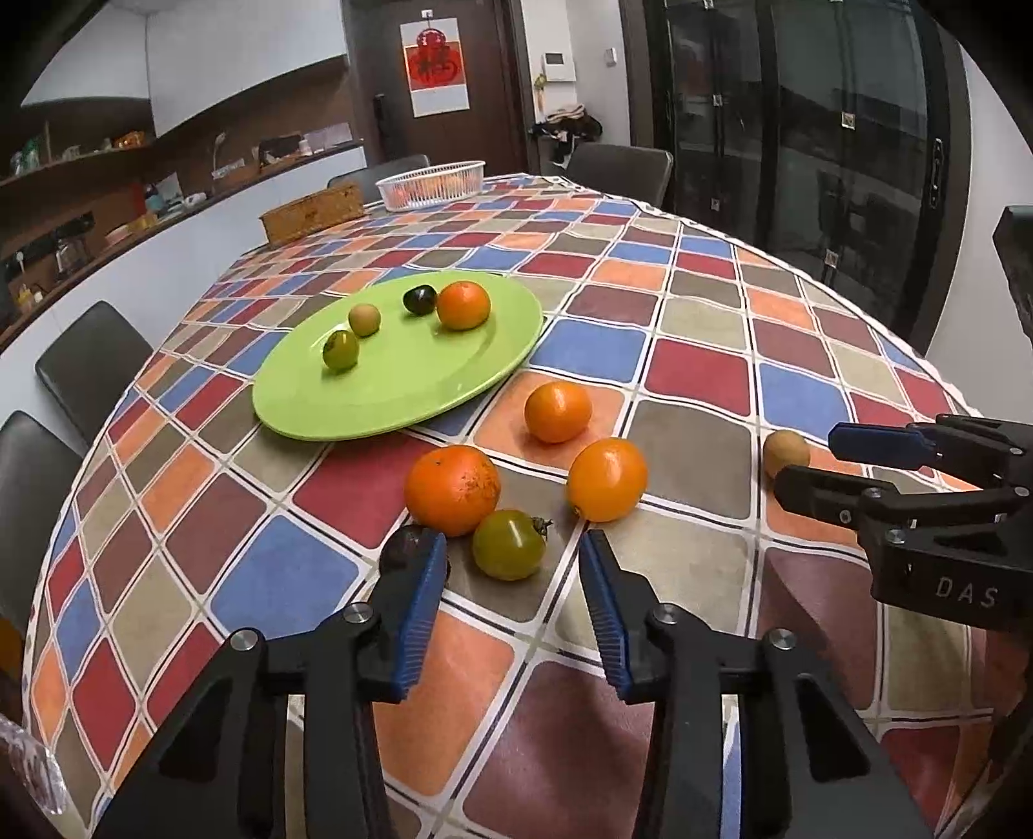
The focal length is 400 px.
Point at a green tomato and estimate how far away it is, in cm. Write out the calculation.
Pixel: (507, 544)
Edges: (473, 535), (544, 554)
Apparent size = √((544 − 473)² + (554 − 535)²) = 73 px
Physical size ≈ 2.7 cm
Depth = focal length × physical size ÷ apparent size = 400 × 2.7 ÷ 73 = 14.8 cm
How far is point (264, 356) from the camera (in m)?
0.324
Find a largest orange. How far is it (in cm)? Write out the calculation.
Pixel: (451, 490)
Edges: (410, 468), (496, 508)
Apparent size = √((496 − 410)² + (508 − 468)²) = 95 px
Physical size ≈ 3.8 cm
Depth = focal length × physical size ÷ apparent size = 400 × 3.8 ÷ 95 = 16.0 cm
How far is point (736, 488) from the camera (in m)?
0.169
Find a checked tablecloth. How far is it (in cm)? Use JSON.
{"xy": [698, 381], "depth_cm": 22.8}
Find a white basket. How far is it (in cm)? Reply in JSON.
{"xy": [430, 184], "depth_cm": 70.2}
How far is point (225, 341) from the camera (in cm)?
38.1
